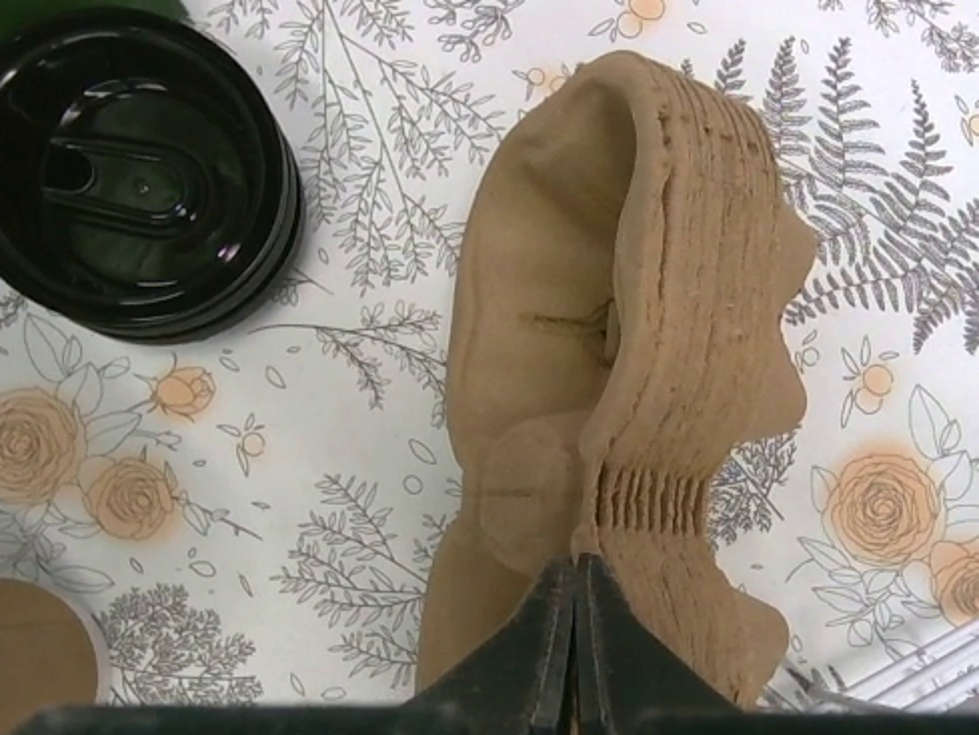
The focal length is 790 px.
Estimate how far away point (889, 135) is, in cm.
27.5
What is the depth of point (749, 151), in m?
0.176
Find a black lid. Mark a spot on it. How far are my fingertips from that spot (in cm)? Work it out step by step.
Where the fingertips would meet: at (576, 575), depth ≈ 14.9 cm
Black lid: at (123, 173), depth ≈ 23.7 cm
Ahead = object depth − fingertip depth = 23.7 − 14.9 = 8.8 cm
Right of the fingertips ≈ -13.9 cm
Down from the fingertips ≈ -11.0 cm
Distance = √(ahead² + right² + down²) = √(8.8² + (-13.9)² + (-11.0)²) = 19.8 cm
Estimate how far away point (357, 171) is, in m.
0.270
